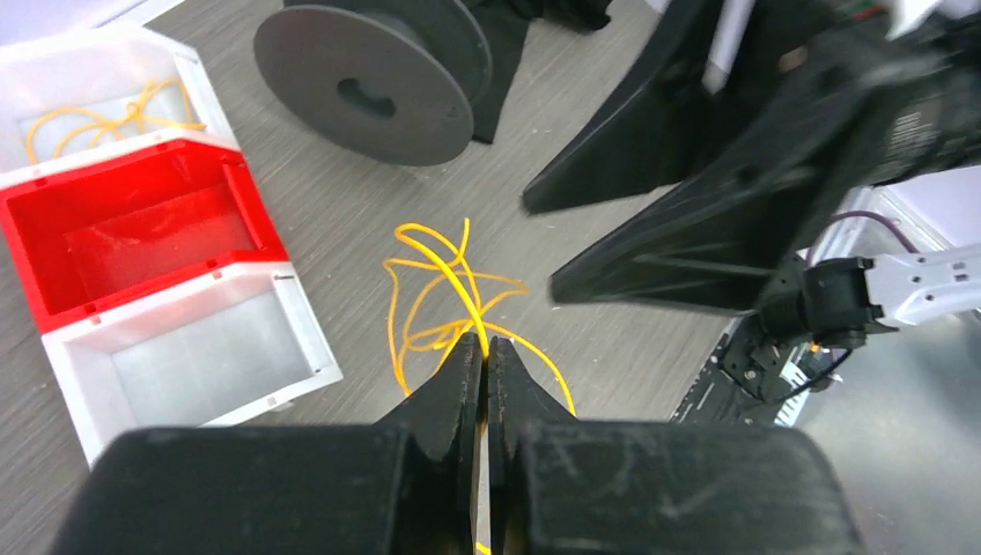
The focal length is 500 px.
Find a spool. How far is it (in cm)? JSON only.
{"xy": [373, 64], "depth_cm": 39.7}
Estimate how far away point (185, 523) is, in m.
0.029
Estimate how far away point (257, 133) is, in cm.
52.1
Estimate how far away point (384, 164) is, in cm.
54.8
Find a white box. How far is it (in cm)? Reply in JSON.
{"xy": [206, 353], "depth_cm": 45.4}
